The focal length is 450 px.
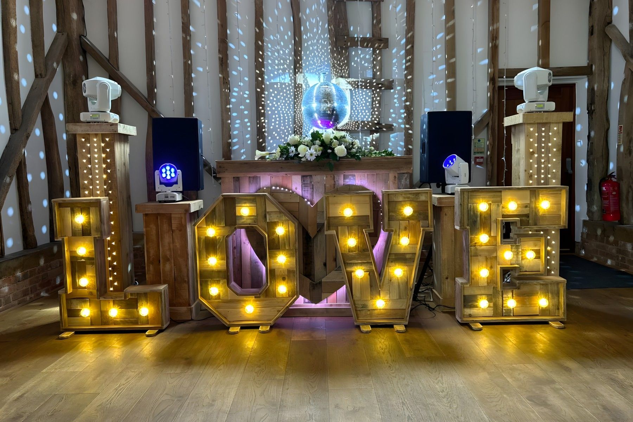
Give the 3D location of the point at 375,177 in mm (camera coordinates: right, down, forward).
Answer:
(430, -244, 3340)

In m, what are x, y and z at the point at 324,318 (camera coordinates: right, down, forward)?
(0.05, 0.76, 3.23)

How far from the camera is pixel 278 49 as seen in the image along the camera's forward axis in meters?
4.76

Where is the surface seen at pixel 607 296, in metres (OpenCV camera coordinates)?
(2.29, 0.67, 3.58)

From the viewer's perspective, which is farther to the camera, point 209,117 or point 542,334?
point 209,117

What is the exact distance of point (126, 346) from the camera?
2752 millimetres

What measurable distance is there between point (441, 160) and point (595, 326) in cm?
150

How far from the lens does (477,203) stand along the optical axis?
9.73 feet

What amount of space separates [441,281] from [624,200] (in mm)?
2434

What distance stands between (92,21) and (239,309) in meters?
3.56

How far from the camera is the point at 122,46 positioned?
4695 mm

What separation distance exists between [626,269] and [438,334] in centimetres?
258

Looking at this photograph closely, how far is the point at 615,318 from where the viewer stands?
3078 mm

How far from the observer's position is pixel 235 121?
4.75 m

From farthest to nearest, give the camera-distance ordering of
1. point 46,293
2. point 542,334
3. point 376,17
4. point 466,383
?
point 376,17 > point 46,293 > point 542,334 > point 466,383

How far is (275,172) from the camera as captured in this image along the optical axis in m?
3.33

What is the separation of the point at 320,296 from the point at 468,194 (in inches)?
48.9

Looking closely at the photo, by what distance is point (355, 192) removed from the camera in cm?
295

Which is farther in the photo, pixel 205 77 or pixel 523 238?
pixel 205 77

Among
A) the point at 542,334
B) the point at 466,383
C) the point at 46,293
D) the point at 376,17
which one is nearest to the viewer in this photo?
the point at 466,383

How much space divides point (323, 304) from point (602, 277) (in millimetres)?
2668

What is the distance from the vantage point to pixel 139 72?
4.70m

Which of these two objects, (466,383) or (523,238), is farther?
(523,238)
